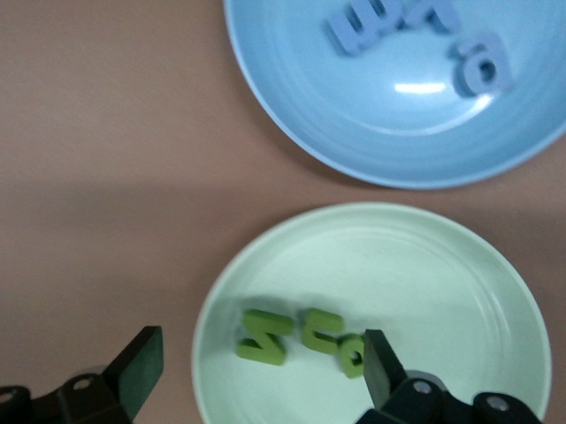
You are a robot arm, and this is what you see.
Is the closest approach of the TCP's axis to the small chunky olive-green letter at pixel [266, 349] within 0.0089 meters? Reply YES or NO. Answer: NO
